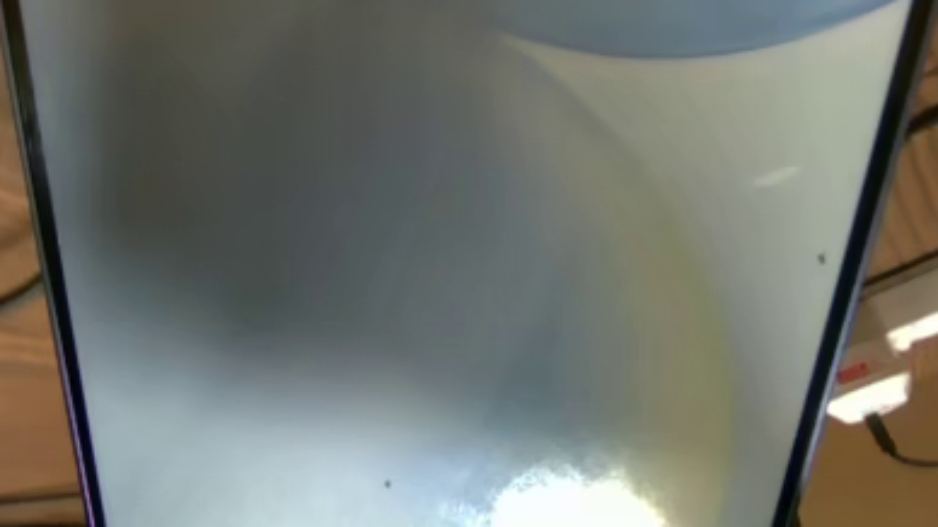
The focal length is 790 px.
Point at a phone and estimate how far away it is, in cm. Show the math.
Location: (462, 107)
Edges: (49, 292), (857, 292)
Apparent span = 857 - 49 = 808 px
Real span ≈ 7.7 cm
Distance = focal length × real span / apparent span = 790 × 7.7 / 808 = 7.5 cm
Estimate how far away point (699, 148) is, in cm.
6.9
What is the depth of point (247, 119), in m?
0.070
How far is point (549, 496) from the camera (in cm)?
8.3
